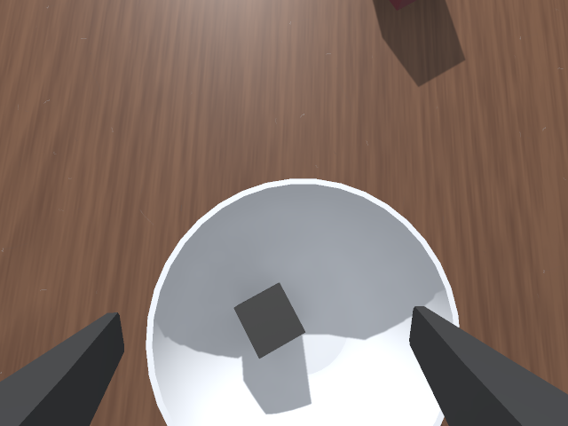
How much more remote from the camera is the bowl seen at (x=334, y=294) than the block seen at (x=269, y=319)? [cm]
3.1 cm

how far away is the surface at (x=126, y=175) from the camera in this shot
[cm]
24.3 cm

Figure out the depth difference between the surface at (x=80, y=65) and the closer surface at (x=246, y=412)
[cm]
5.3 cm

